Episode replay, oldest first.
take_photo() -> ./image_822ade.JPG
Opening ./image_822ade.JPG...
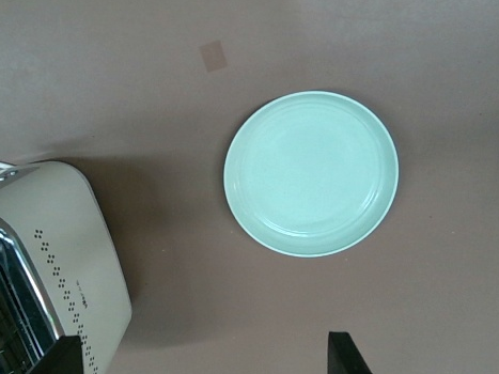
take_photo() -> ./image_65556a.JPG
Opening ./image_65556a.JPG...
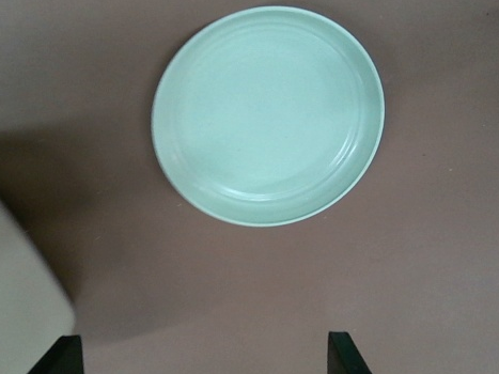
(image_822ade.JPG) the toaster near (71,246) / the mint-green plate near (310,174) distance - 277 mm
